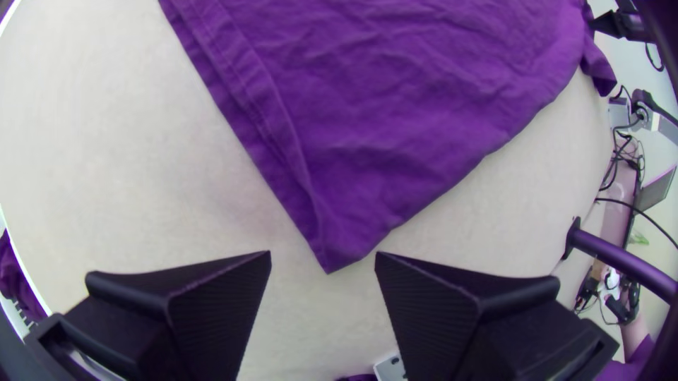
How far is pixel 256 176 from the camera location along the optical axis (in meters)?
0.123

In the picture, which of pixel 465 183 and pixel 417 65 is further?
pixel 465 183

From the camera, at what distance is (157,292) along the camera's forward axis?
1.61 inches

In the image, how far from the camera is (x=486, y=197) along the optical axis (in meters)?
0.152

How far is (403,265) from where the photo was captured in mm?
79

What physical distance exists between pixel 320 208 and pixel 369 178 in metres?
0.031

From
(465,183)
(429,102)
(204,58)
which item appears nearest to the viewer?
(204,58)

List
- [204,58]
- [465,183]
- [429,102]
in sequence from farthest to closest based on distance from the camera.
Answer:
[465,183]
[429,102]
[204,58]

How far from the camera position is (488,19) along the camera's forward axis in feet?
0.378

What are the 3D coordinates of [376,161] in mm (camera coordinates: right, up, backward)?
(29, 18, -127)

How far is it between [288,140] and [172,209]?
0.077 meters

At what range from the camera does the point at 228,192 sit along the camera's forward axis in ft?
0.403

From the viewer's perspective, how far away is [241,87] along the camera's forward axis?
0.105 m

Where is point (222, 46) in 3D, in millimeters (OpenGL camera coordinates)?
(-50, 75, -99)

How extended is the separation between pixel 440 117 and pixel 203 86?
0.437ft

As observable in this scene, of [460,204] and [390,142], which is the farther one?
[460,204]

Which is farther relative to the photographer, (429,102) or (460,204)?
(460,204)

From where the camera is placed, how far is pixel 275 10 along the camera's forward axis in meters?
0.100

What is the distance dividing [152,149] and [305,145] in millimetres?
86

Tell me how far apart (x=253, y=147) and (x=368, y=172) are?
2.41 inches

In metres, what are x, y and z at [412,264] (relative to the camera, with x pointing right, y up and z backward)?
(0.030, -0.023, -0.075)

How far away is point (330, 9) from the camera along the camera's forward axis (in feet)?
0.342

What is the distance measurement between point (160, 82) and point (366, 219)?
13.9 cm
